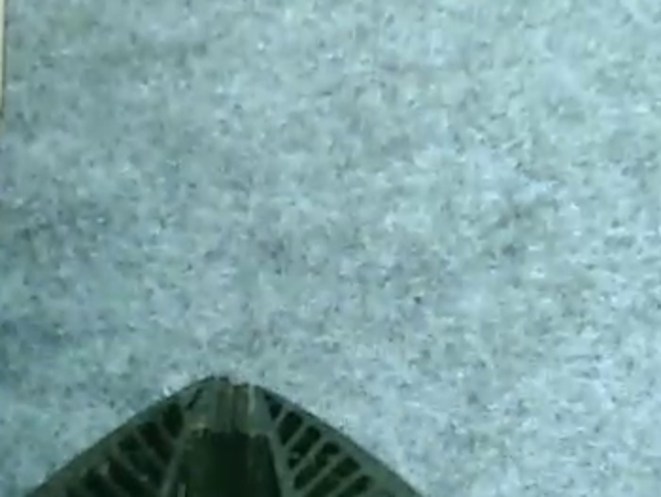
How far back from the lens is the spot at pixel (x=223, y=242)?
(1) 0.020 metres
(2) 0.039 metres
(3) 0.077 metres
(4) 0.152 metres
Answer: 4
depth from camera for the spot at pixel (x=220, y=119)
(1) 0.111 metres
(2) 0.220 metres
(3) 0.156 metres
Answer: 3
depth from camera for the spot at pixel (x=386, y=448)
(1) 0.295 metres
(2) 0.149 metres
(3) 0.586 metres
(4) 1.164 metres
Answer: 2
